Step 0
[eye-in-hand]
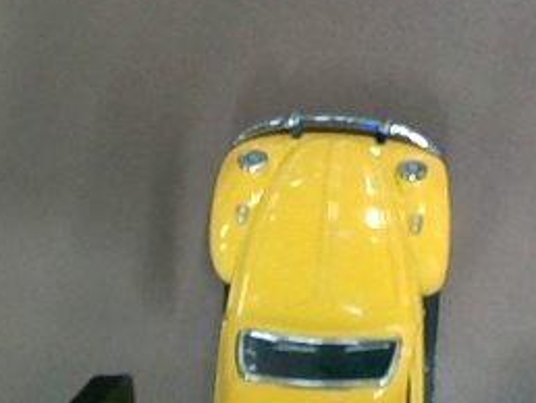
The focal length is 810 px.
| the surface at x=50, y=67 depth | 0.177 m. |
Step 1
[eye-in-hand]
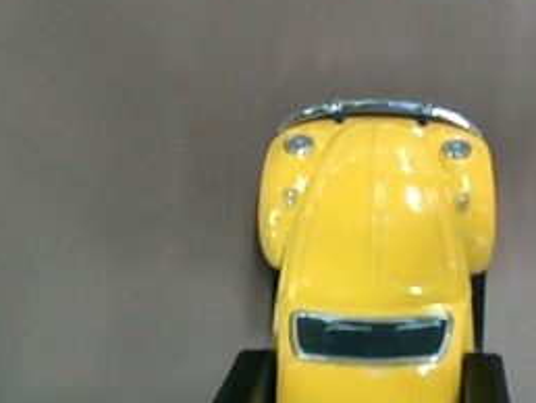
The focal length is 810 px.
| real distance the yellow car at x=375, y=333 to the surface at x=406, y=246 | 0.016 m. |
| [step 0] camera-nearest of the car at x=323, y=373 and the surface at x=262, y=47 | The car at x=323, y=373. |
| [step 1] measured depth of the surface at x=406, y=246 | 0.142 m. |
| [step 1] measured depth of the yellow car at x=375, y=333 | 0.143 m. |
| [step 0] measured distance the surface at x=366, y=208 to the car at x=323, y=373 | 0.029 m. |
